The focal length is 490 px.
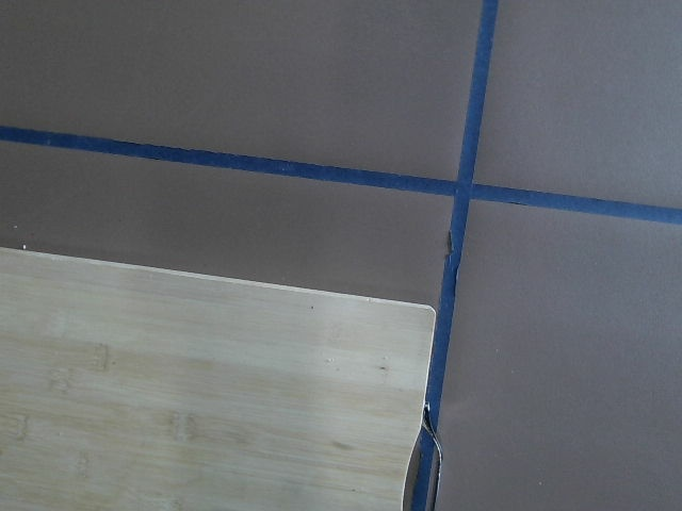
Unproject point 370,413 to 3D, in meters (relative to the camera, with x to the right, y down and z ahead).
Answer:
(0.018, 0.105, 0.323)

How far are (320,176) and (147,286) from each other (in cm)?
13.6

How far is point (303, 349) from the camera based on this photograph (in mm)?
323

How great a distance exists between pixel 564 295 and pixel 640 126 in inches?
4.80

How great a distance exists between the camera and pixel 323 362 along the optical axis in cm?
32.3

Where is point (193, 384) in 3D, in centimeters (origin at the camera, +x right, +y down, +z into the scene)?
(-9.8, 8.7, 32.5)

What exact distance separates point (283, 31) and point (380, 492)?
0.313m

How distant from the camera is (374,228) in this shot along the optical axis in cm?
33.1

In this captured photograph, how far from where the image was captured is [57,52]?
335 millimetres

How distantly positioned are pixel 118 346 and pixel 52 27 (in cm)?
22.2

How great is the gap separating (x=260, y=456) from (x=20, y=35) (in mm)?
329

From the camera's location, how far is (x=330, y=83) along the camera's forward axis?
1.081 ft

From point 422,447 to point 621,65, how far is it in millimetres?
286

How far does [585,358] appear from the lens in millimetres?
330

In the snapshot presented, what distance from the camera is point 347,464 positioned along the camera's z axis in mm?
325

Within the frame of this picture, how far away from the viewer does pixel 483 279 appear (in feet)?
1.082

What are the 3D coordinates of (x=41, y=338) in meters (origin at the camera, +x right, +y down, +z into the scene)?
(-0.201, 0.056, 0.328)

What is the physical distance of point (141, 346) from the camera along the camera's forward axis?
0.326 metres
